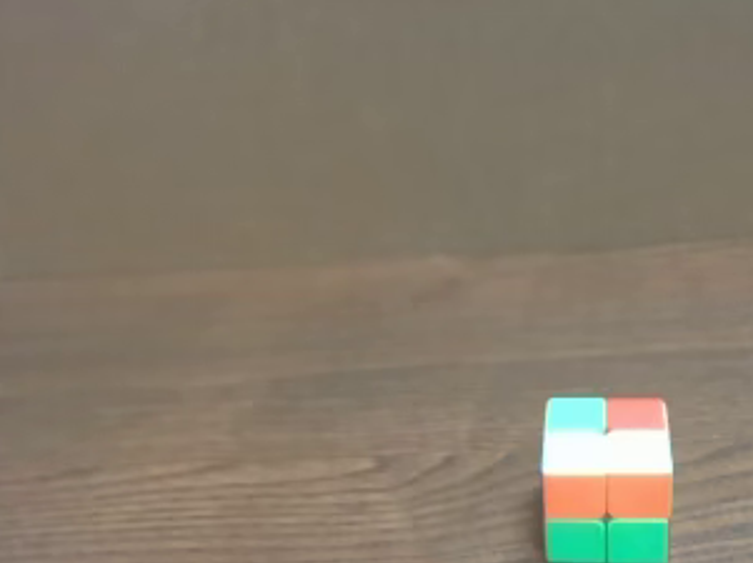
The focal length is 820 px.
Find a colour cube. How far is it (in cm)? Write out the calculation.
Position in the image: (606, 436)
Opposite edges: (544, 481), (671, 481)
Span in the image = 671 - 544 = 127 px
Physical span ≈ 4.8 cm
Depth = focal length × physical span / span in the image = 820 × 4.8 / 127 = 31.0 cm
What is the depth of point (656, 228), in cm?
59.7
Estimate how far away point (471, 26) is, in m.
0.53
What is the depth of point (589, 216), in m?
0.59
